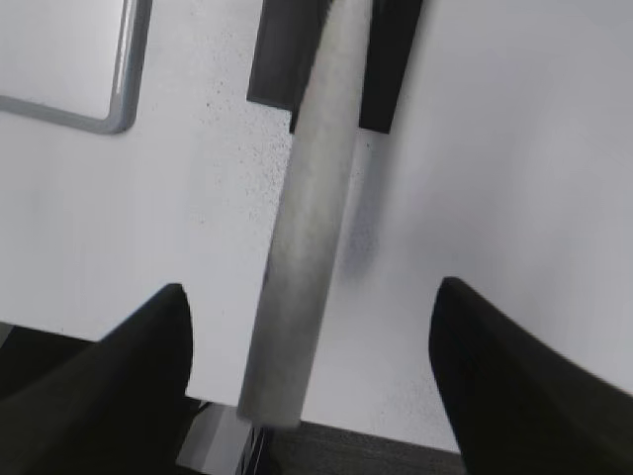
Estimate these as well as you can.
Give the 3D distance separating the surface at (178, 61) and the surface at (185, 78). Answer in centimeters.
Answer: 1 cm.
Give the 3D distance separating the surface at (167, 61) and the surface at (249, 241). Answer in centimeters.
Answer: 11 cm.
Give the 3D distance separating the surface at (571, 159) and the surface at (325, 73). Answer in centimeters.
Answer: 20 cm.
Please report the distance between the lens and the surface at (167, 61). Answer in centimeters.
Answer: 25 cm.
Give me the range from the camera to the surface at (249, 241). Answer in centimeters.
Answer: 28 cm.
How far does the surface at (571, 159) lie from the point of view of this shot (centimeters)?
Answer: 27 cm.
